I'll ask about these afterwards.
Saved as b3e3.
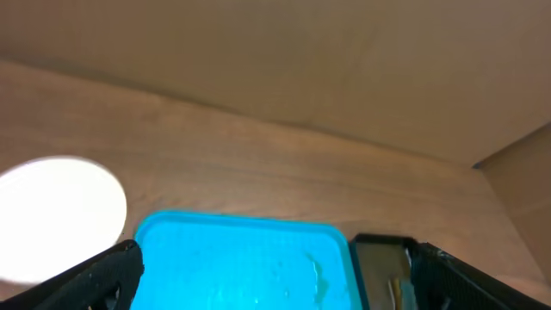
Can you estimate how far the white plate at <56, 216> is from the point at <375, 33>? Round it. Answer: 64 centimetres
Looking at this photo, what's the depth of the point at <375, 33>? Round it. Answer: 54 centimetres
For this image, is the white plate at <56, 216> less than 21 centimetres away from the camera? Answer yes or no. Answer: No
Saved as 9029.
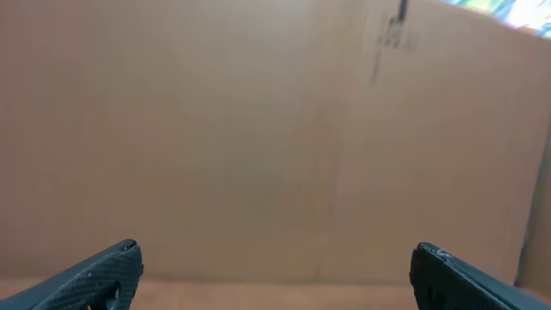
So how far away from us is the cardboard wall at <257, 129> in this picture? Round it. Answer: 62 centimetres
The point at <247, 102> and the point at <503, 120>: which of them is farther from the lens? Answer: The point at <503, 120>
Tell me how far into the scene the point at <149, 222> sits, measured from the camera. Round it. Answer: 59 centimetres
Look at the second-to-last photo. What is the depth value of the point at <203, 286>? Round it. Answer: 45 centimetres
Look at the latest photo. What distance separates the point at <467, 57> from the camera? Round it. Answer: 74 centimetres
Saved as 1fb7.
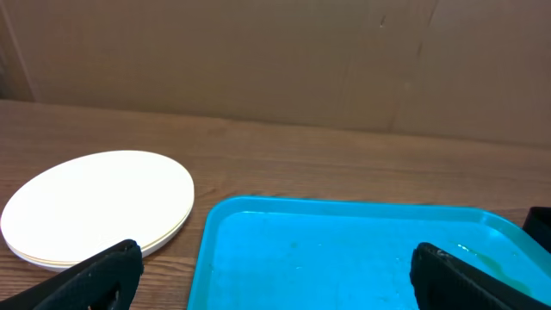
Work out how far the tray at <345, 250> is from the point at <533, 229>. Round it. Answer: 25 centimetres
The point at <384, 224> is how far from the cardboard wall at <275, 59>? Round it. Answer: 37 centimetres
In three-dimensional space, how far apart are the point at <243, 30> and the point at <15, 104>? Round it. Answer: 47 centimetres
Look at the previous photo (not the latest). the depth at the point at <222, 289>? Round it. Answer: 61 centimetres
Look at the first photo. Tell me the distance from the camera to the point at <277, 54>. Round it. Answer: 57 centimetres
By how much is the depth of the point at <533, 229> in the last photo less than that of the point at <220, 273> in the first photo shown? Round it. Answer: 12 centimetres
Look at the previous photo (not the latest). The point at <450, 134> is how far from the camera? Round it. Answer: 75 centimetres
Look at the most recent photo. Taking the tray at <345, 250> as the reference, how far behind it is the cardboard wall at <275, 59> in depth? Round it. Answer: 23 centimetres
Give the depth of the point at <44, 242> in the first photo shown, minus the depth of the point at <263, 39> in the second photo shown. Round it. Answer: -20 centimetres
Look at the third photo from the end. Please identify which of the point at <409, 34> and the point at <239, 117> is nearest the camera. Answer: The point at <409, 34>
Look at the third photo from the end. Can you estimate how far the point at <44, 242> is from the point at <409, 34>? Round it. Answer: 72 centimetres
